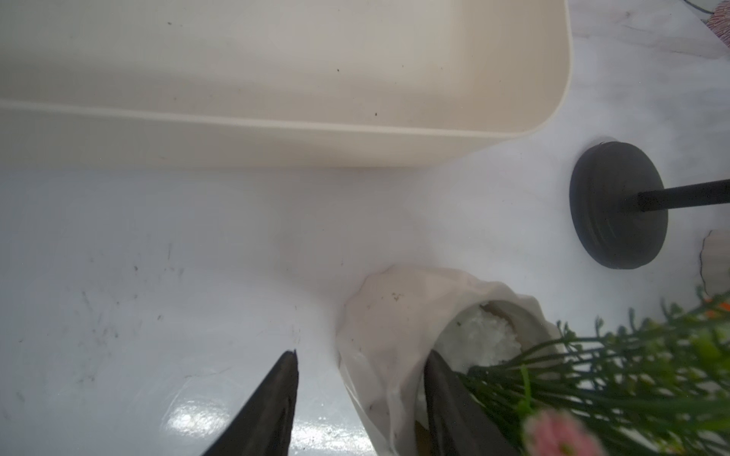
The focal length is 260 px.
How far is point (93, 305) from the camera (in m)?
0.125
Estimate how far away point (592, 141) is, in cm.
24.4
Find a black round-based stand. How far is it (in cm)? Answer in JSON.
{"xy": [622, 201], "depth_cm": 22.5}
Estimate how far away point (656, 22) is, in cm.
29.5
